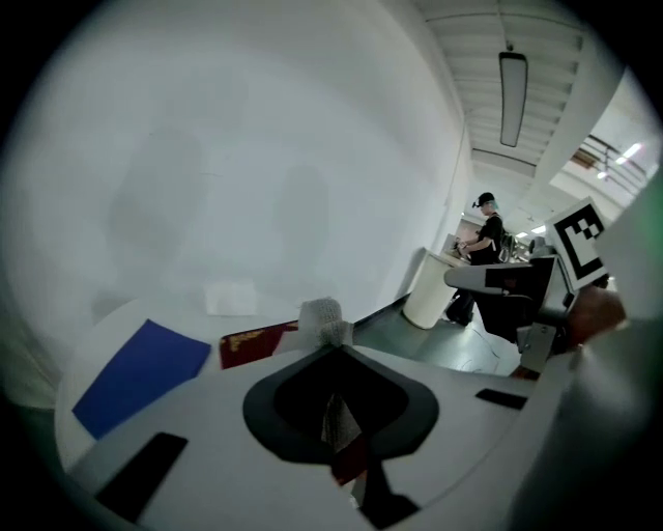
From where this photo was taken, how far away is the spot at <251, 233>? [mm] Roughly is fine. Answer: 438mm
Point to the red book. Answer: <257, 341>
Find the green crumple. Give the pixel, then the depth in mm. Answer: I can't answer that: there isn't a green crumple in the photo.
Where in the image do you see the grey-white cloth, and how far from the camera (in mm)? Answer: <323, 316>, 118mm
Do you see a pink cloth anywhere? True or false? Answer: False
